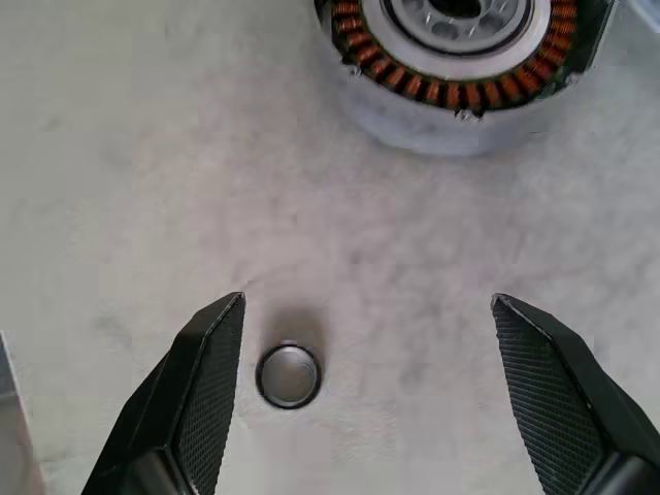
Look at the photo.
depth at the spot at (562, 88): 0.15 metres
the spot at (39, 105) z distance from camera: 0.17 metres
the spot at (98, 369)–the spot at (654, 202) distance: 0.22 metres
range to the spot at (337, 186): 0.16 metres
